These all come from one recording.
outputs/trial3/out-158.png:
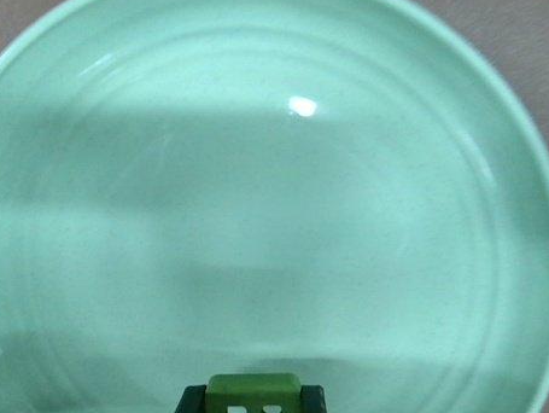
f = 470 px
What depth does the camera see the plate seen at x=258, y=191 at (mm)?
156
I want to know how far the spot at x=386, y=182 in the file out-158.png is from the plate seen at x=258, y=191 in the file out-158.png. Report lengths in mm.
42
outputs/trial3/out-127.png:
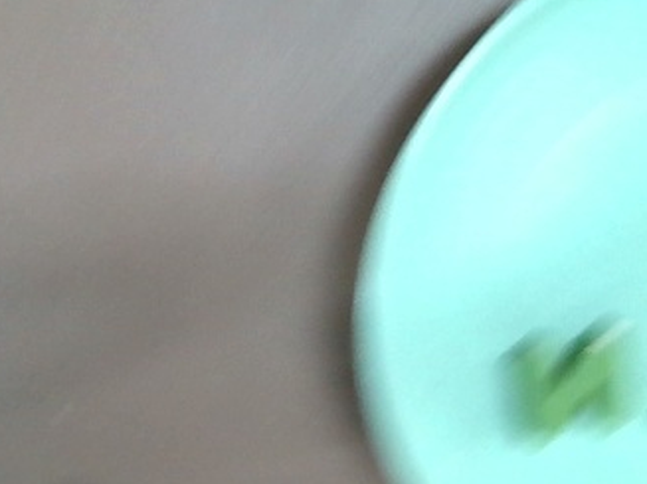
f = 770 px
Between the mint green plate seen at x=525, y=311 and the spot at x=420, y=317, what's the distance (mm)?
33
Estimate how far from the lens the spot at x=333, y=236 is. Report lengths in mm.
226
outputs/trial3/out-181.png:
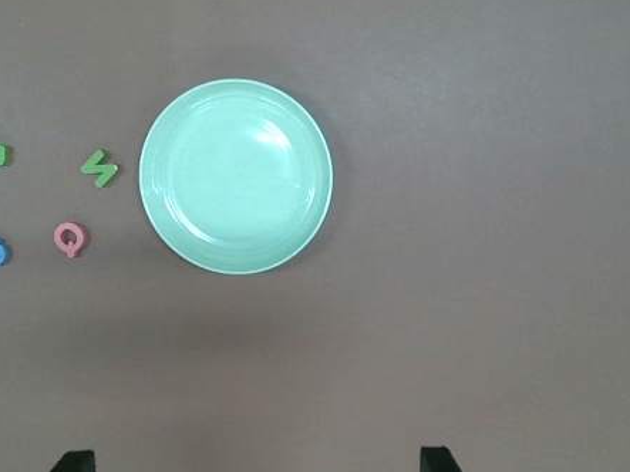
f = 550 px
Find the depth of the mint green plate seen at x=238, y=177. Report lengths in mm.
583
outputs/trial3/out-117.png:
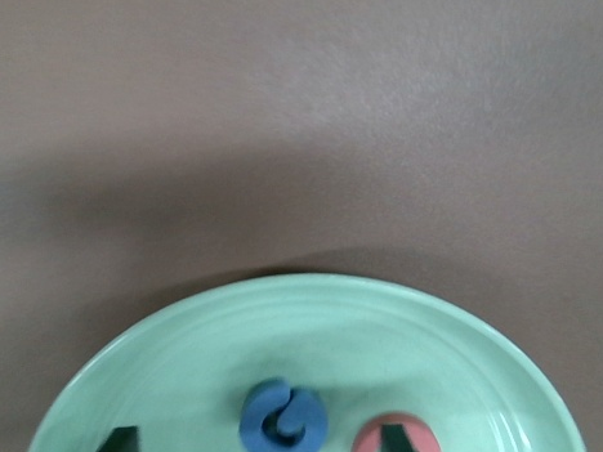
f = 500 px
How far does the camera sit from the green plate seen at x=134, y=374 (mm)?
172
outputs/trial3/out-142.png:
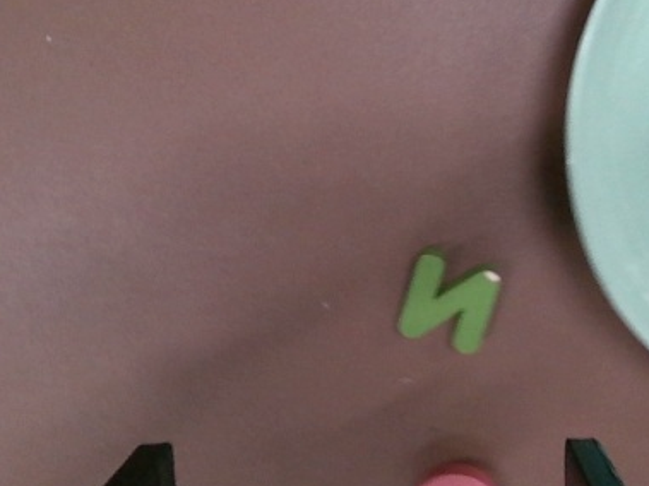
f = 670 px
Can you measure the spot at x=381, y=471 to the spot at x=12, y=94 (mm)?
191
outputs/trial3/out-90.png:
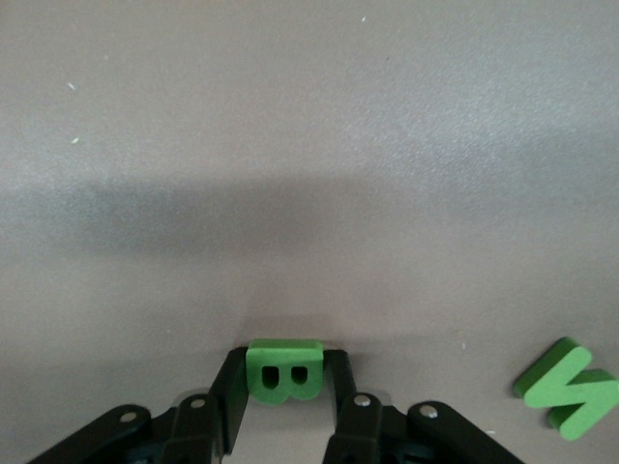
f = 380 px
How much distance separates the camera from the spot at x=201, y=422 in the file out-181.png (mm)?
626
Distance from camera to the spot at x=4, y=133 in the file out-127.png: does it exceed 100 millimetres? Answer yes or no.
yes
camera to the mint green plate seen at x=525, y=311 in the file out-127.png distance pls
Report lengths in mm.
232
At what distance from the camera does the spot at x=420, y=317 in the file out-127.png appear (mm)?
221
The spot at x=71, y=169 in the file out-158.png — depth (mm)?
158
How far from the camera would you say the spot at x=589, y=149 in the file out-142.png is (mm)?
198
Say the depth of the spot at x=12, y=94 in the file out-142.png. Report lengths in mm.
243
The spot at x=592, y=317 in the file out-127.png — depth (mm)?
236
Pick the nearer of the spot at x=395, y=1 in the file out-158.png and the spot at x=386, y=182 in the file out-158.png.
spot at x=395, y=1 in the file out-158.png
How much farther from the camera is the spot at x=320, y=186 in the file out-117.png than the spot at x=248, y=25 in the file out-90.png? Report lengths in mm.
35
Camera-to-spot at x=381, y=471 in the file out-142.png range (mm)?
258
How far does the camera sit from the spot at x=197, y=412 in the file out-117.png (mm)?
181
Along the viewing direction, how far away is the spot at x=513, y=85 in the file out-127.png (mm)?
220
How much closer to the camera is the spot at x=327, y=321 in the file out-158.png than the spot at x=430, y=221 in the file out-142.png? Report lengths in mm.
69
